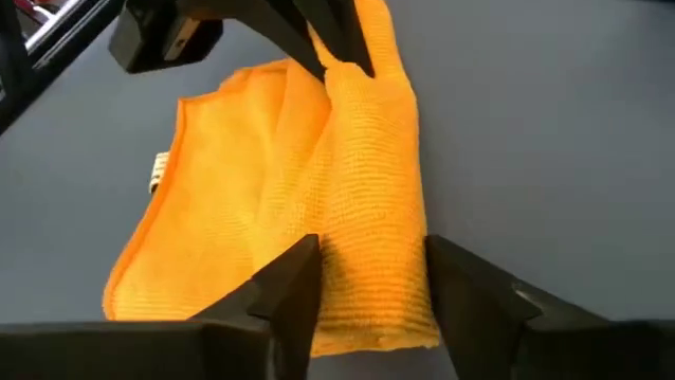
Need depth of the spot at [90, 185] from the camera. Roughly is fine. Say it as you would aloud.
twenty-four centimetres
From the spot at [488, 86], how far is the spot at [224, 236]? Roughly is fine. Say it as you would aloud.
fourteen centimetres
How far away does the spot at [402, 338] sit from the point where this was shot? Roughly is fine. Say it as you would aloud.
nine centimetres
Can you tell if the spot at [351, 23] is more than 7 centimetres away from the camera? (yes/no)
yes
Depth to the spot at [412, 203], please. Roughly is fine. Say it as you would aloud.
eleven centimetres
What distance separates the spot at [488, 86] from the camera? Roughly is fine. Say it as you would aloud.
sixteen centimetres
